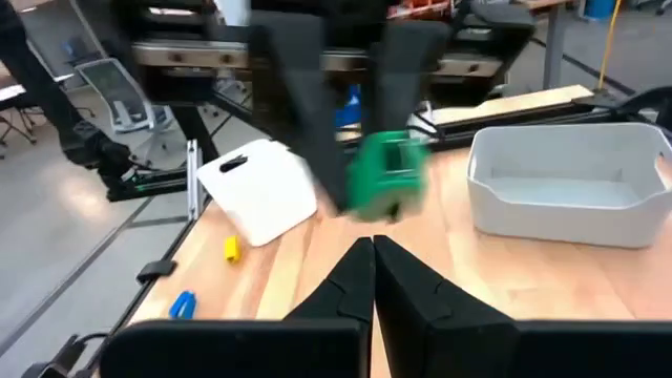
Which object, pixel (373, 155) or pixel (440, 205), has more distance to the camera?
Pixel (440, 205).
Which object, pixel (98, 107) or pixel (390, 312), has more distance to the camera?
Pixel (98, 107).
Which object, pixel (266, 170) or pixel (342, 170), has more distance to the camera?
Pixel (266, 170).
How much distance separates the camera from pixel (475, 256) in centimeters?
Approximately 39.6 cm.
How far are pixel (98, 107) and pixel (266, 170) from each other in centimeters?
Approximately 407.6 cm.
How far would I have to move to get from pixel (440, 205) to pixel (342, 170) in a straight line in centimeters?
Approximately 39.3 cm.
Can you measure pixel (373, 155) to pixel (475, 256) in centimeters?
Approximately 33.0 cm.
